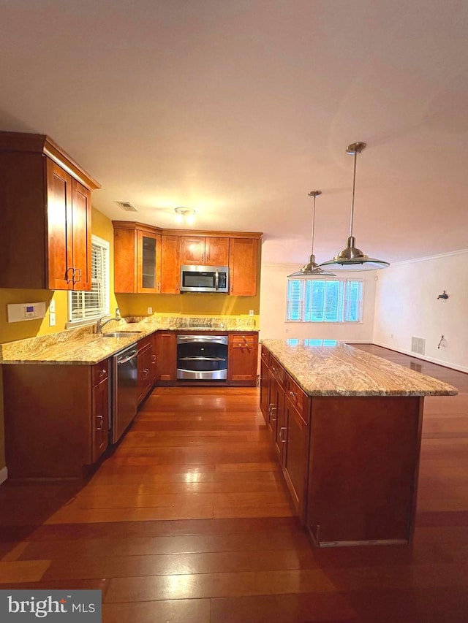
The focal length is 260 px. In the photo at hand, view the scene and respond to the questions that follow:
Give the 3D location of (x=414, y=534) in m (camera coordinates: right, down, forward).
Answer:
(1.12, 1.38, 1.60)

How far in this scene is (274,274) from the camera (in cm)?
808

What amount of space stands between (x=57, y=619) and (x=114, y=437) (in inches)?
48.2

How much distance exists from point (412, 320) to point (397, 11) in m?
7.11

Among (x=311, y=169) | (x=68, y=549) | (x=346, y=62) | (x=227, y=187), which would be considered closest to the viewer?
(x=346, y=62)

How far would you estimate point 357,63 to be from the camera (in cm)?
114

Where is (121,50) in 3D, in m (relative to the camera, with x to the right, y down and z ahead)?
(-0.48, -1.12, 1.11)

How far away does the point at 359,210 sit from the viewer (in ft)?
10.0

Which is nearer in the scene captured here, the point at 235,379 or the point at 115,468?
the point at 115,468

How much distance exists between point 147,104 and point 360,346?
8.41 metres

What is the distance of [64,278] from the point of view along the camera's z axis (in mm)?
2090

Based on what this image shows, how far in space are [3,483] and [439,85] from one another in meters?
3.67

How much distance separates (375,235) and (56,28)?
4.43 m

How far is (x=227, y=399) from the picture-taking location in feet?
11.9

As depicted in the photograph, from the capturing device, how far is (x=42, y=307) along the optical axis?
231 centimetres

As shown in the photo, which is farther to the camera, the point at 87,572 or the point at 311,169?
the point at 311,169

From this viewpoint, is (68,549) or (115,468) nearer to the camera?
(68,549)

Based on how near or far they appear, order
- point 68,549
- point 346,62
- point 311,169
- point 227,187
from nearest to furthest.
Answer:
point 346,62, point 68,549, point 311,169, point 227,187

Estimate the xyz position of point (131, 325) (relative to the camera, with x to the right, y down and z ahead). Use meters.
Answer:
(-1.60, 0.22, 4.05)

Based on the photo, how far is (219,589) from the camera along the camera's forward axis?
4.14ft

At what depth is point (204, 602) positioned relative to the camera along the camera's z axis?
3.96 feet

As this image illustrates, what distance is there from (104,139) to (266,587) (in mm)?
2790

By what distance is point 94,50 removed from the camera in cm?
112
